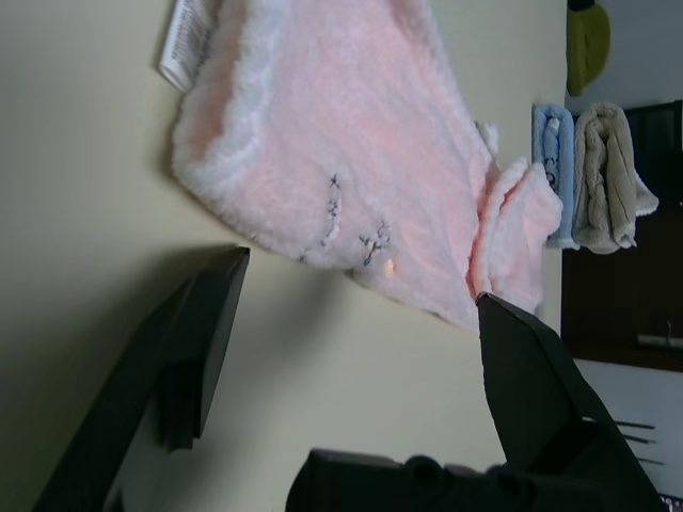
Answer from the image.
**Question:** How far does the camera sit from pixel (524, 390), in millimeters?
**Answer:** about 98 millimeters

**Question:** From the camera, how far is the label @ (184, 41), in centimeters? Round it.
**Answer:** about 11 centimeters

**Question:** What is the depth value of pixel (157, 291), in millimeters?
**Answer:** about 107 millimeters

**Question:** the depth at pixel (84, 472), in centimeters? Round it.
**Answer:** about 6 centimeters

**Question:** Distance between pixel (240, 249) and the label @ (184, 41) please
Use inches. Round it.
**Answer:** about 2 inches

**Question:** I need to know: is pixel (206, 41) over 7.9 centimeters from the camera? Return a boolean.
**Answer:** true

